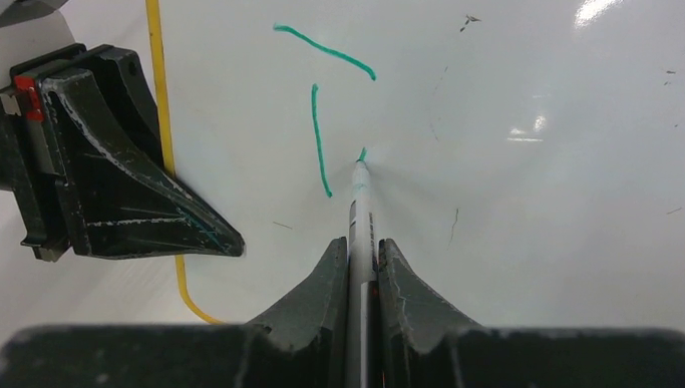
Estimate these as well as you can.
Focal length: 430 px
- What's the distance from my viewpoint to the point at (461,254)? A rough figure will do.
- About 0.23 meters
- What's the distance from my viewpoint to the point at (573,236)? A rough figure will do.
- About 0.21 meters
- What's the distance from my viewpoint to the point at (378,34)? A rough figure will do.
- About 0.18 meters
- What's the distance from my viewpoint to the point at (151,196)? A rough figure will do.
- About 0.23 meters
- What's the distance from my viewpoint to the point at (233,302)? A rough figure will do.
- About 0.30 meters
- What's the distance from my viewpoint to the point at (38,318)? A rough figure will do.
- About 0.34 meters
